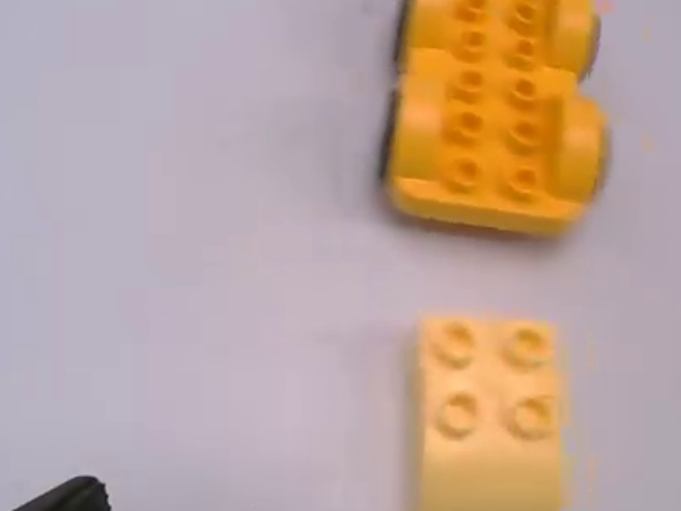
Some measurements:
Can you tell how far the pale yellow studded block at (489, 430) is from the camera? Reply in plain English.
Depth: 139 mm.
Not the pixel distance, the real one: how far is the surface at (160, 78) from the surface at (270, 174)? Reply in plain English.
It's about 48 mm.
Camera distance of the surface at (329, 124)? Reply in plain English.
207 mm from the camera.
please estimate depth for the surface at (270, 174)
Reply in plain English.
198 mm, roughly.
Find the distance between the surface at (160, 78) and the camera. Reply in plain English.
Around 213 mm.
